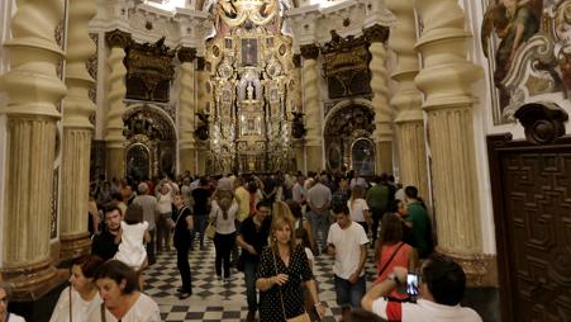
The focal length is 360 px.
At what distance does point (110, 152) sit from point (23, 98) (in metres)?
9.05

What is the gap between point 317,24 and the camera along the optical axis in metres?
15.5

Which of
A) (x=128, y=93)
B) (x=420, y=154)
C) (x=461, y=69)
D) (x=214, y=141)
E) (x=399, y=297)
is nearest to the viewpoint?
(x=399, y=297)

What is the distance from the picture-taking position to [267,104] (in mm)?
18201

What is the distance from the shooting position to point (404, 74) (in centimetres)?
579

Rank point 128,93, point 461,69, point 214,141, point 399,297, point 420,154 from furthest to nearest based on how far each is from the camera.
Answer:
1. point 214,141
2. point 128,93
3. point 420,154
4. point 461,69
5. point 399,297

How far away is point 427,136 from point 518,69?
4.35ft

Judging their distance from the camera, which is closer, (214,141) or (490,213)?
(490,213)

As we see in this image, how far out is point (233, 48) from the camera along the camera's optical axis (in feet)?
59.5

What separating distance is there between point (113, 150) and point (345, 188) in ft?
25.2

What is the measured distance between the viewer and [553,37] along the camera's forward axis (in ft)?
9.04

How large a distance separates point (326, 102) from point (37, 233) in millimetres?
13238

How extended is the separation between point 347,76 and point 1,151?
41.8 feet

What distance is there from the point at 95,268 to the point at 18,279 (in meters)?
1.33

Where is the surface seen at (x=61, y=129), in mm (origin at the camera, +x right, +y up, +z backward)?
(-2680, 372, -4074)

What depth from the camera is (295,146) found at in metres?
15.9

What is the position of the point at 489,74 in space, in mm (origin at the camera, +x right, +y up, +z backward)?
(1828, 788, -3396)

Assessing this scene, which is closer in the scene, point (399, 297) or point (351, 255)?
point (399, 297)

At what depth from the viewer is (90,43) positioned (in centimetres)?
453

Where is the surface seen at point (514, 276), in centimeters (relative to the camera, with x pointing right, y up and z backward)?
(195, -99, -327)

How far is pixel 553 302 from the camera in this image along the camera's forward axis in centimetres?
290

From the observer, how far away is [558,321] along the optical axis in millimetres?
2858
